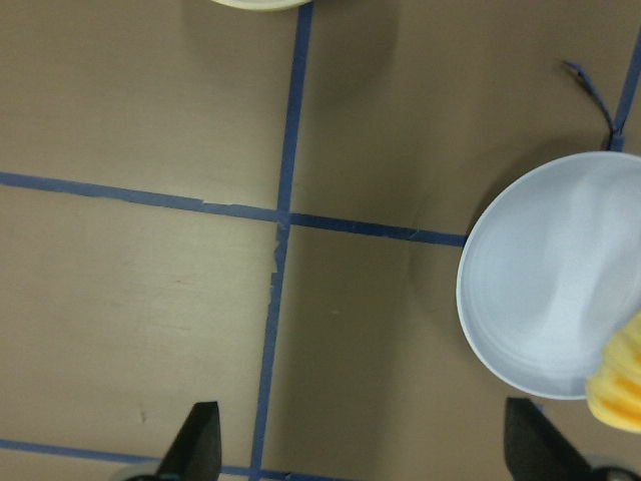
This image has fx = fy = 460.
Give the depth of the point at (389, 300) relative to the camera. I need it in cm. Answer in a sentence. Along the camera's viewing axis, the point at (389, 300) is 41.5 centimeters out.
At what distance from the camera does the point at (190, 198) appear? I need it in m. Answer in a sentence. The range from the camera to the point at (190, 198) is 0.394 meters.
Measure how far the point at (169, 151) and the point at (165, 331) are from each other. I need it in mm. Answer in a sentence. In the real scene, the point at (169, 151) and the point at (165, 331) are separated by 162 millimeters, point to point.
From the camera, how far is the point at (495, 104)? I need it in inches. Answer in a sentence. The camera sees the point at (495, 104) at a depth of 14.8 inches.
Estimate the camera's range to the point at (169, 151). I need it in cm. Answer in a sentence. From the viewpoint of this photo, the point at (169, 151) is 38.5 centimeters away.
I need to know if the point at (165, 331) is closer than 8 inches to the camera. No
